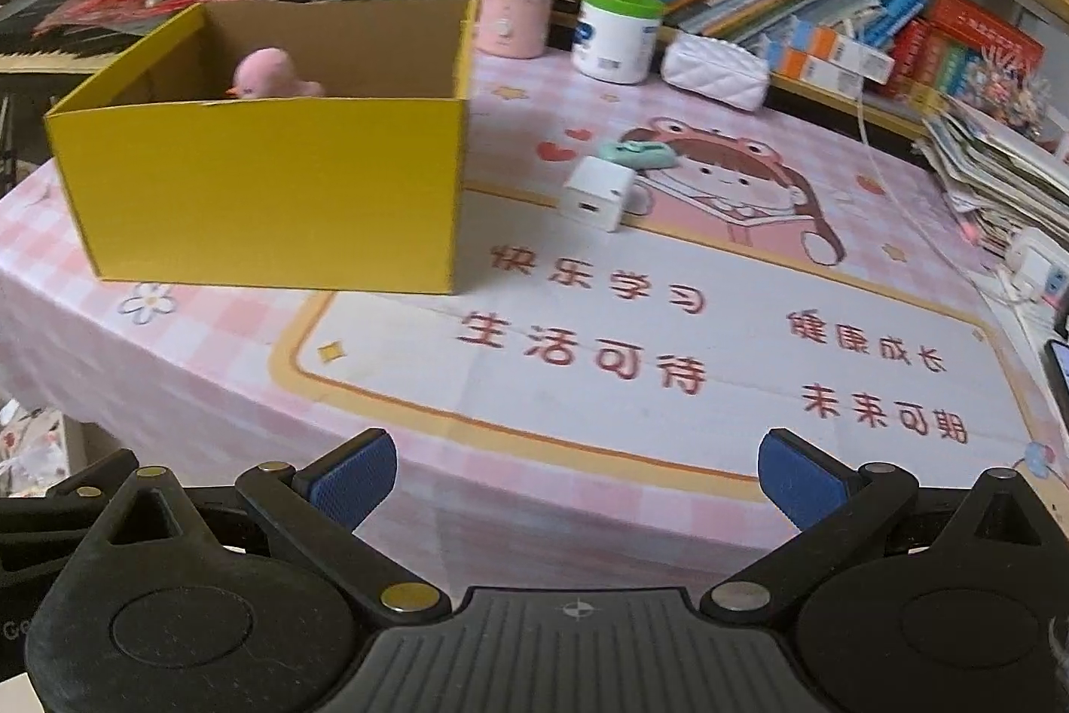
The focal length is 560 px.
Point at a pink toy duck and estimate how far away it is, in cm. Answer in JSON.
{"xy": [267, 74], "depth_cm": 33.4}
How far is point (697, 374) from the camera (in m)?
0.304
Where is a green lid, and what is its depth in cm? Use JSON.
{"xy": [624, 2], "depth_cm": 54.2}
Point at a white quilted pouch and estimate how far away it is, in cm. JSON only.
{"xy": [716, 71], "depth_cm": 59.3}
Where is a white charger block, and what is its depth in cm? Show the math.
Location: (599, 193)
Opposite edges: (565, 183), (627, 205)
Apparent size = √((627 − 565)² + (205 − 183)²) = 66 px
Physical size ≈ 4.5 cm
Distance = focal length × physical size ÷ apparent size = 560 × 4.5 ÷ 66 = 38.2 cm
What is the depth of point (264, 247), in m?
0.268
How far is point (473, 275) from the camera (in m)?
0.329
